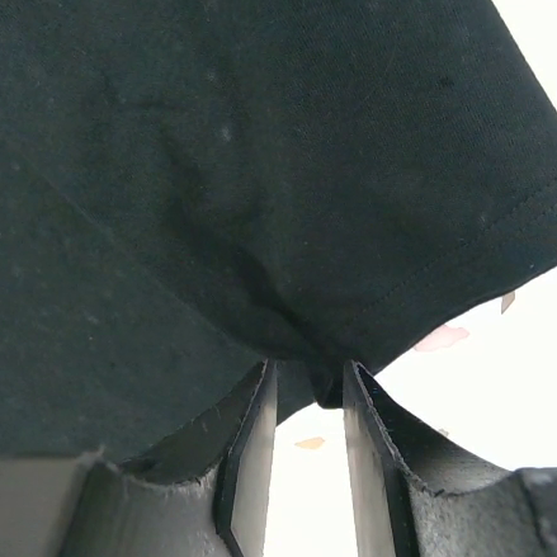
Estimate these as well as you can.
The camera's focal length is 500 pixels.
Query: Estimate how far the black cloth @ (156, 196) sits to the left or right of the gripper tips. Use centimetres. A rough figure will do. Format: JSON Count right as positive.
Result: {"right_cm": -4}
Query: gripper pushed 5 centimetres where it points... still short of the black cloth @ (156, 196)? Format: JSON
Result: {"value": false}
